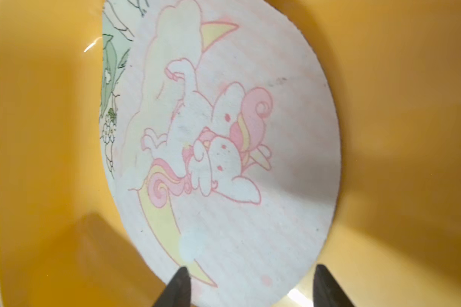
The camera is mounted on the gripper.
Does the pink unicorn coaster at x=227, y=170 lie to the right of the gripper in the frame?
No
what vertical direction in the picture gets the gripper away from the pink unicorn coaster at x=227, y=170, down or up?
Down
